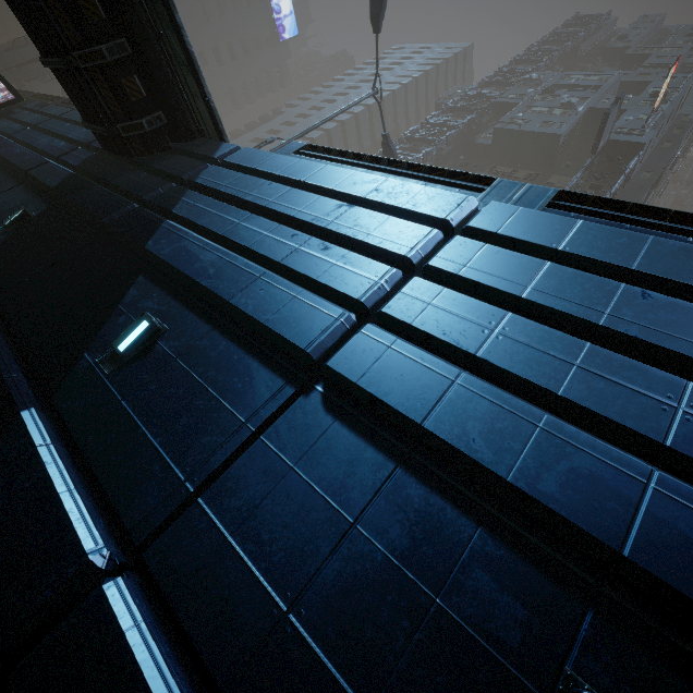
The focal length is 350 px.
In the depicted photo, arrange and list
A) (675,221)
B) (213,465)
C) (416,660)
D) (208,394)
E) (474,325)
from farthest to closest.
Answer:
(675,221) > (208,394) > (474,325) > (213,465) > (416,660)

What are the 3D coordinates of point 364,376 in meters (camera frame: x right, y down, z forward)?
(0.18, 0.29, 3.44)

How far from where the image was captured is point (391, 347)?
142 inches

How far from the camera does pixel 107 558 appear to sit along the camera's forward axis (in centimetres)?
288

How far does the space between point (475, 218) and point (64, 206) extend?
931 centimetres

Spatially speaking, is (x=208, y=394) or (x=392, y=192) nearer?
(x=208, y=394)

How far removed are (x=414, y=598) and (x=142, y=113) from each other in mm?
10574

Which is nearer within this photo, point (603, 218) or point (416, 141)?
point (603, 218)

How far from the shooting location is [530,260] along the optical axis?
406 cm

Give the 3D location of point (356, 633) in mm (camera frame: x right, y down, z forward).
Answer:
(71, 1949, 2368)

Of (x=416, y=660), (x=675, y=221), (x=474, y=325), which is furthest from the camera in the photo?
(x=675, y=221)

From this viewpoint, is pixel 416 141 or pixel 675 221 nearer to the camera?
pixel 675 221

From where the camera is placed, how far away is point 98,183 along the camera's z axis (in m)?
8.69

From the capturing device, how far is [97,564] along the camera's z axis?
2.80m

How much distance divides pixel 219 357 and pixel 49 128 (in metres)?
15.4

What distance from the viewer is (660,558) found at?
7.14ft

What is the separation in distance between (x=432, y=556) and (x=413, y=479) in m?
0.56

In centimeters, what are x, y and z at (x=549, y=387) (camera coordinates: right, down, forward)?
(176, 35, 303)

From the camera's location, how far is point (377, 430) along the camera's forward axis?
328cm

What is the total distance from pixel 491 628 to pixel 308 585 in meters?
1.27

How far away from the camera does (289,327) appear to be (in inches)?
160

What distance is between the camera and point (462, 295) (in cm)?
390

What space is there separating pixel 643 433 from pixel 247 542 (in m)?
3.22
